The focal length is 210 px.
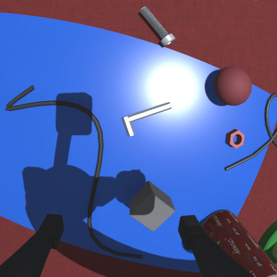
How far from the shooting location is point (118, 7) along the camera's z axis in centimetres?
20.9

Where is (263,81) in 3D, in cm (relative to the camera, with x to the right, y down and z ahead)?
(16.1, -7.1, 23.1)

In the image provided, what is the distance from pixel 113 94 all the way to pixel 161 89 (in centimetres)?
5.3

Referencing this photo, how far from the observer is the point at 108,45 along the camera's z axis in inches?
8.54

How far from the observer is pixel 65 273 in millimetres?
273

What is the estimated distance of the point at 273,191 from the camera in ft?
0.854

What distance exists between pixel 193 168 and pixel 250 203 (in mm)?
109

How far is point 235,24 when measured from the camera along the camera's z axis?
0.712 ft

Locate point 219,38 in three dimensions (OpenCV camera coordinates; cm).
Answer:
(9.9, -11.8, 22.0)

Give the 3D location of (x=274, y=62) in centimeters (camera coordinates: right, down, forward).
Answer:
(18.2, -9.9, 22.7)

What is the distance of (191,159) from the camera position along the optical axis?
24.5 centimetres

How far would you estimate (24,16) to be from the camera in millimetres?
204

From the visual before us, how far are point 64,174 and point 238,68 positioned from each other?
0.230m

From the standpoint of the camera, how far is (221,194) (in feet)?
0.838

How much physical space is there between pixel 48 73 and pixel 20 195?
164 millimetres

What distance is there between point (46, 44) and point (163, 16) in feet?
0.452

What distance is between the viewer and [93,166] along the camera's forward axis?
0.793 feet
